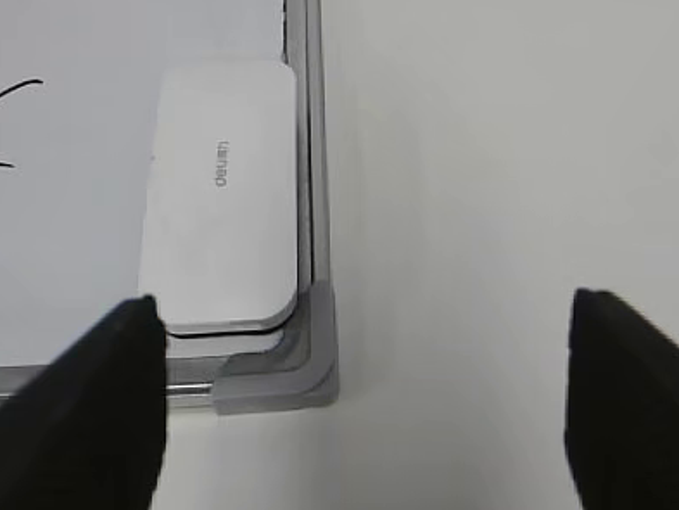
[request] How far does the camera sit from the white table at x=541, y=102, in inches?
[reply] 16.3
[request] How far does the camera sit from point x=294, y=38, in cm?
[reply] 42.4
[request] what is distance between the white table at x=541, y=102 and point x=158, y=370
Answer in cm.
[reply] 33.5
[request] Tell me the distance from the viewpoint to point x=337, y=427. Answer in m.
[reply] 0.338
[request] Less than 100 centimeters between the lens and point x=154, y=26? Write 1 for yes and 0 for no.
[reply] 1
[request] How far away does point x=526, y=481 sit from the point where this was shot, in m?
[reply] 0.326
